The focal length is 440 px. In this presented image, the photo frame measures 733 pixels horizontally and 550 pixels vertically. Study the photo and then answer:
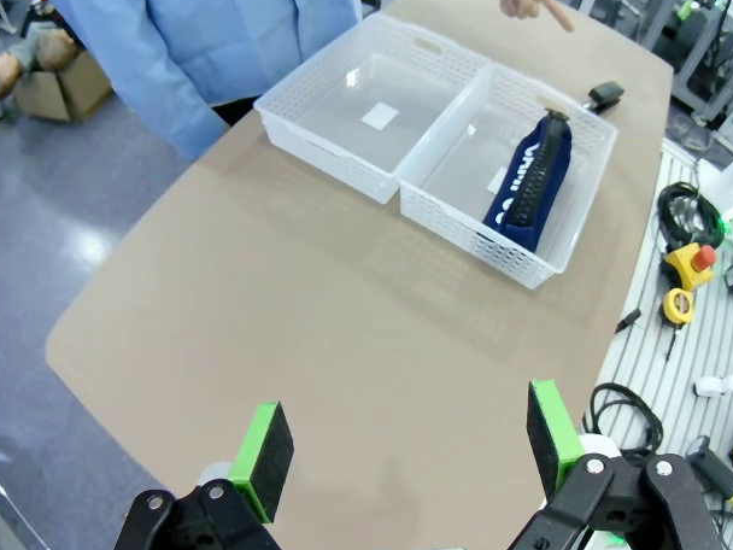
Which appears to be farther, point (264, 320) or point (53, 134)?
point (53, 134)

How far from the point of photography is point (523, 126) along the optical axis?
626 millimetres

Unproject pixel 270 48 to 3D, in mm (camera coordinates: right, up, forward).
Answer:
(-158, 369, 639)

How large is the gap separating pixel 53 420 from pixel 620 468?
1.729 metres

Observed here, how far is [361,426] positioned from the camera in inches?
17.16

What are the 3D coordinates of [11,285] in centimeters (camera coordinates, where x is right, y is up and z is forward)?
(-154.1, -4.0, 145.2)

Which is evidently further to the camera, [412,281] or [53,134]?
[53,134]

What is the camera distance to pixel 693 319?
0.643 metres

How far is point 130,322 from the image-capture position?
471mm

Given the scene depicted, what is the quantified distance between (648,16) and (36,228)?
2.974 m

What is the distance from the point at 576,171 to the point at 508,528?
1.630ft

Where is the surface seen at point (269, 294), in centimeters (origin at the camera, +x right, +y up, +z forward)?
(-11.2, -2.3, 49.5)

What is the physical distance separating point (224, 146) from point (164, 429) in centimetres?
38.9

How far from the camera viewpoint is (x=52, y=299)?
1.435 m

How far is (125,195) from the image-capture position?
163.9cm

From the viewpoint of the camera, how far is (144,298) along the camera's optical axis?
48.5 cm

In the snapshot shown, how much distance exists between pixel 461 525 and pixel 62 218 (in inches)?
76.32

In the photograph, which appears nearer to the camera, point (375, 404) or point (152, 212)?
point (375, 404)

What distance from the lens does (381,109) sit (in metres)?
0.627

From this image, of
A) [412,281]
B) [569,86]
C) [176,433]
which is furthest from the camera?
[569,86]

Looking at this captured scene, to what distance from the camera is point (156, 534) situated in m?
0.075

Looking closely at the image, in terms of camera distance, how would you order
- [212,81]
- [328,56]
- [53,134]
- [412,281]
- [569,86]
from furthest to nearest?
[53,134]
[569,86]
[212,81]
[328,56]
[412,281]

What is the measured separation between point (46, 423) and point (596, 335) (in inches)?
66.92
